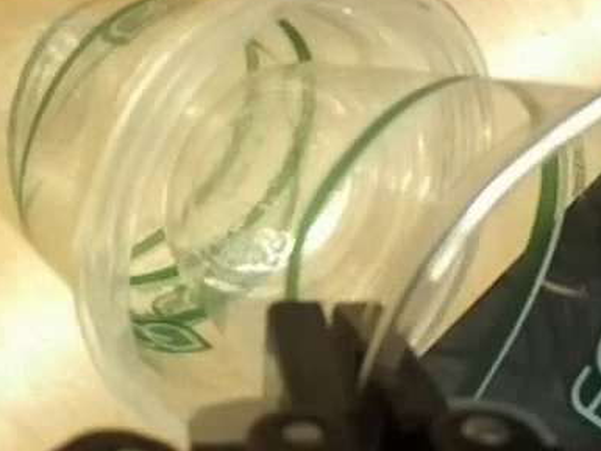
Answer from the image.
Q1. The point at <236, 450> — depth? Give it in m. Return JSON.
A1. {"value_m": 0.131}

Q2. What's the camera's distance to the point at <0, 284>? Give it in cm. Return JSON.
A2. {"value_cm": 32.1}

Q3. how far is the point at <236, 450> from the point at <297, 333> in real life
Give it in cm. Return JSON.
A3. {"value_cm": 3.5}

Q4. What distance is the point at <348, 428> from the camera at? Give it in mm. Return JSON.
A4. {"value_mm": 132}

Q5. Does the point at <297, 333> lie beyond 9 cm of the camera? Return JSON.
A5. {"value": true}

